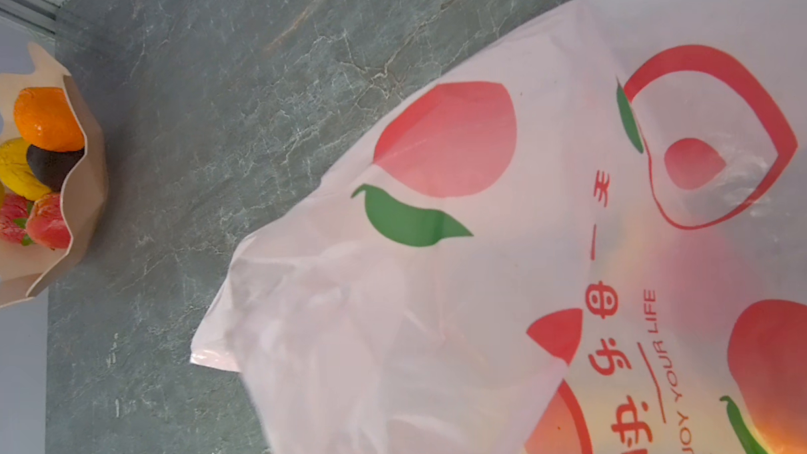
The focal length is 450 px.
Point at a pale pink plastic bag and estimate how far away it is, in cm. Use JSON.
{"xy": [724, 217], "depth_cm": 19.3}
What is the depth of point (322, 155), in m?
0.335
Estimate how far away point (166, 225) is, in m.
0.427
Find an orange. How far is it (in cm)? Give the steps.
Pixel: (48, 128)
Edge pixels: (20, 133), (71, 110)
Apparent span = √((71 - 20)² + (133 - 110)²) = 56 px
Actual span ≈ 5.3 cm
Depth = focal length × actual span / apparent span = 450 × 5.3 / 56 = 42.6 cm
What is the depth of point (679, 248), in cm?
19.2
